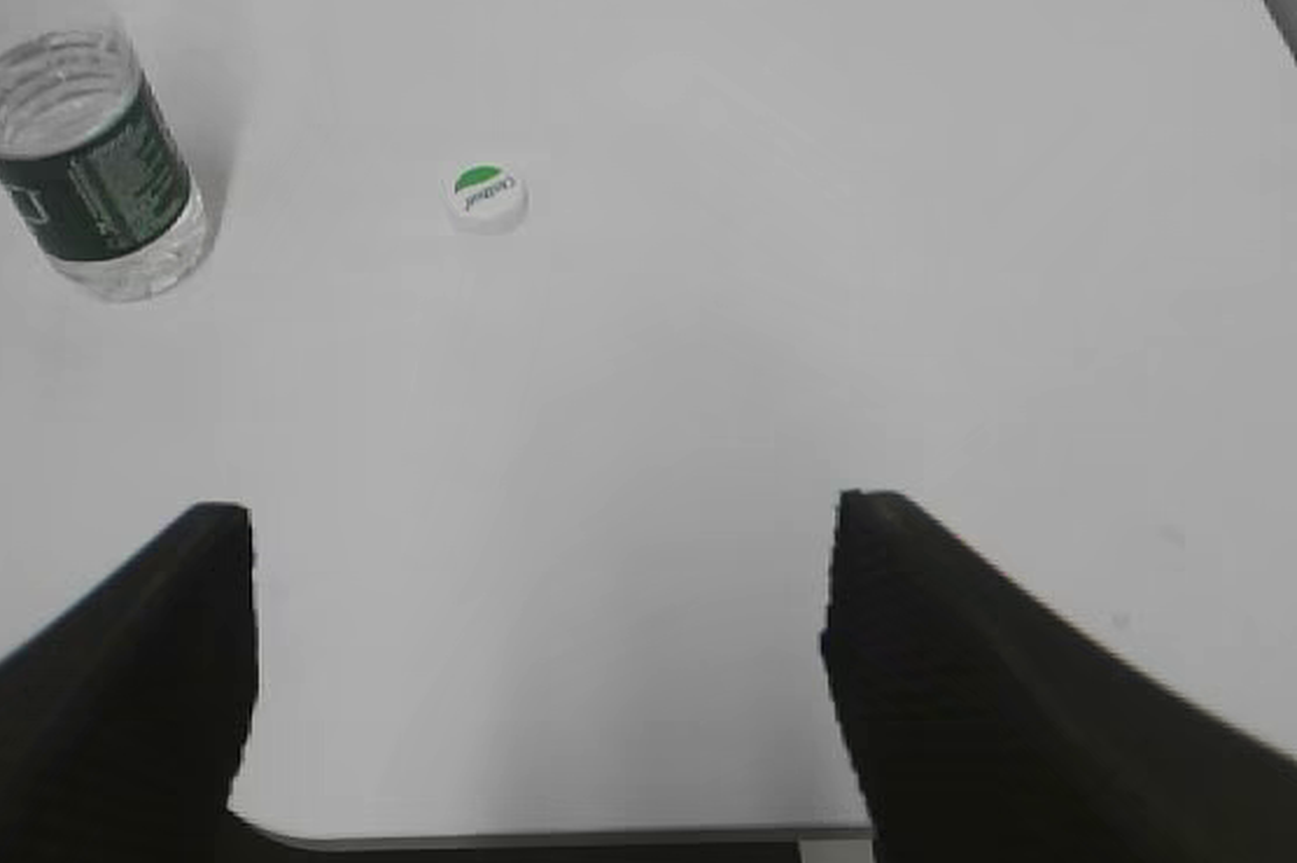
(1) To stack the white cap at (491, 199) on top of the bottle at (33, 64), which way across the picture must the white cap at (491, 199) be moved, left or right?
[A] right [B] left
Solution: B
(2) Once the image is turned upside down by a half-turn rotation, is the white cap at (491, 199) on the right or left of the bottle at (33, 64)?
[A] right [B] left
Solution: B
(3) Cutting away the image from the top down, is the white cap at (491, 199) gone before the bottle at (33, 64)?
[A] yes [B] no
Solution: B
(4) If rows were numbered upward starting from the bottom edge, which of the white cap at (491, 199) or the bottle at (33, 64) would be in a higher-numbered row?
[A] the bottle [B] the white cap
Solution: A
